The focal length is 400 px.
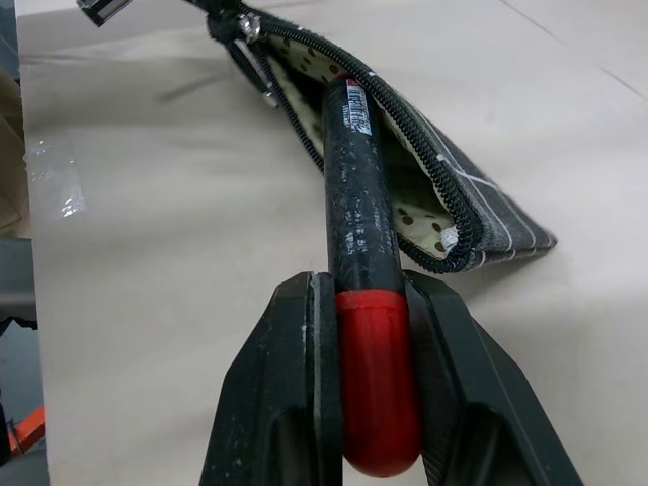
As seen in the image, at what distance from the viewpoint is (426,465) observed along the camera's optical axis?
7.1 centimetres

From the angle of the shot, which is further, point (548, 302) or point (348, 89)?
point (548, 302)

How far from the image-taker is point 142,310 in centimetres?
19.8

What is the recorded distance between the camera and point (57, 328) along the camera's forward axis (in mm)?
196

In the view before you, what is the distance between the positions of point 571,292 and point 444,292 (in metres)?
0.15

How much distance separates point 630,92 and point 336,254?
307 millimetres

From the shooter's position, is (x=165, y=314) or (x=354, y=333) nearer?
(x=354, y=333)

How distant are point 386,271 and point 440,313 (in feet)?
0.06

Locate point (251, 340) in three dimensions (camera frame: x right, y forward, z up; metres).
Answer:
(-0.012, 0.070, -0.017)

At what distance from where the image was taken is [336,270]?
92 millimetres

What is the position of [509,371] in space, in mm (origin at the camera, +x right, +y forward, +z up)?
(31, 63, -21)

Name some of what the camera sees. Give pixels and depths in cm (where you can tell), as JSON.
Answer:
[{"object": "red marker", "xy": [366, 304], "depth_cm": 7.9}, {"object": "grid pouch", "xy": [406, 171]}]

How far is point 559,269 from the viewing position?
200 mm

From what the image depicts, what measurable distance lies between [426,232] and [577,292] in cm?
11.9

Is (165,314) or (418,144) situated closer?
(418,144)

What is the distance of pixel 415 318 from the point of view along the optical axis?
0.08m

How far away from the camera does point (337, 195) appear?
0.11 meters

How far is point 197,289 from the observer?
7.96 inches
